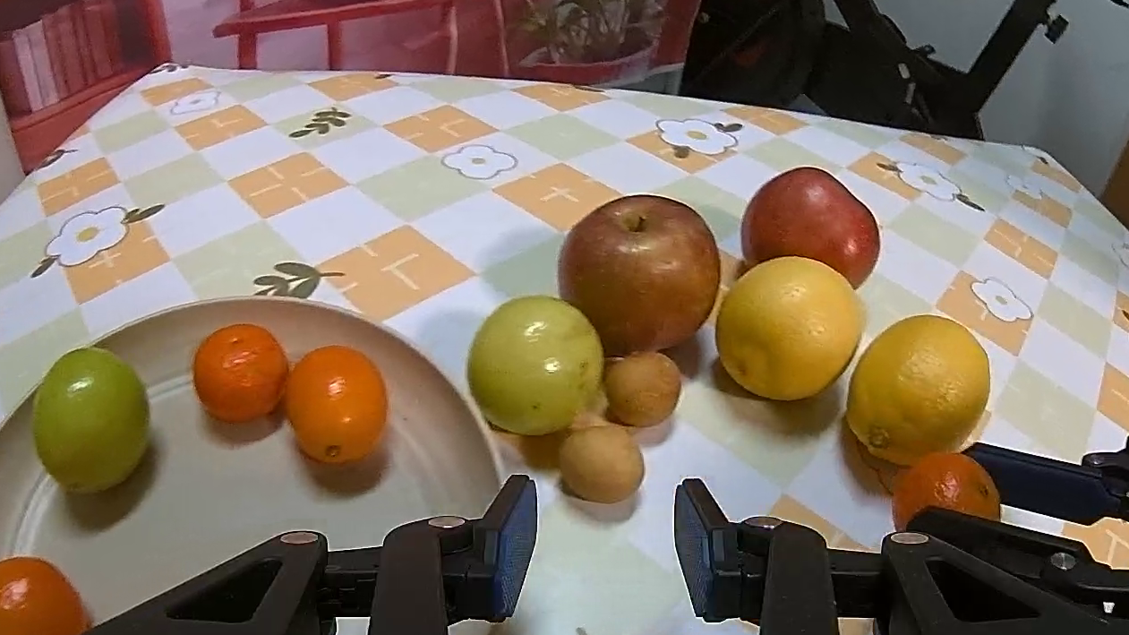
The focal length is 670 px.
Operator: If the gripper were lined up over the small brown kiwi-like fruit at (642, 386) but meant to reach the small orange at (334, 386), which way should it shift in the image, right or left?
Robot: Left.
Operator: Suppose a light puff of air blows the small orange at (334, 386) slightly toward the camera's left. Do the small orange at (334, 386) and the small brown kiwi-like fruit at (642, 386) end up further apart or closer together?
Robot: Further apart.
